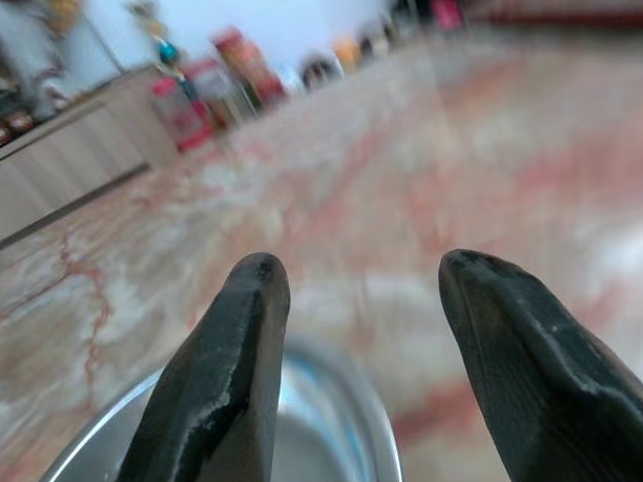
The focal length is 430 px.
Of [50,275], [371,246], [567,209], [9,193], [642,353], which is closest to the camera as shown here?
[642,353]

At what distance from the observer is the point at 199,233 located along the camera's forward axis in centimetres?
44.9

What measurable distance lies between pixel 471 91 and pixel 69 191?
947 millimetres

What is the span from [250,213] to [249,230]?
0.037m

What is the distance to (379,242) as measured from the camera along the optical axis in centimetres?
28.9

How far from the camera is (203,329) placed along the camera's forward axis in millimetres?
67

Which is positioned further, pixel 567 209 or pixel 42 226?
pixel 42 226

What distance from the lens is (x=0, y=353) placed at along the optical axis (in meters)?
0.427

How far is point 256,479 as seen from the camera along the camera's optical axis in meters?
0.064

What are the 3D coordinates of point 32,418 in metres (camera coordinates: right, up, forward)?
(-0.210, -0.129, 0.303)

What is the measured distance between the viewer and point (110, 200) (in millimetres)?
772

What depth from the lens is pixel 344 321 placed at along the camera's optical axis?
0.238 metres

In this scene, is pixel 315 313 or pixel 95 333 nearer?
pixel 315 313

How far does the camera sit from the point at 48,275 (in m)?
0.572

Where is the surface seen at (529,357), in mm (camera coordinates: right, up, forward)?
(31, -17, 62)

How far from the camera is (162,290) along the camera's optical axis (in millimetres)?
377

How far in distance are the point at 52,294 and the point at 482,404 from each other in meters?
0.552

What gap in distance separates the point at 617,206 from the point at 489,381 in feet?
0.638

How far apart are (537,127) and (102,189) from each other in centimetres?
97.9

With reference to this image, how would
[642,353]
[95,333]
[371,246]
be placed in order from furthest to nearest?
[95,333] → [371,246] → [642,353]

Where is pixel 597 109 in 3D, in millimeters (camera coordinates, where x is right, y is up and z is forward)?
(201, 96, 303)

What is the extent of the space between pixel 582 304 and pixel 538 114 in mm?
209
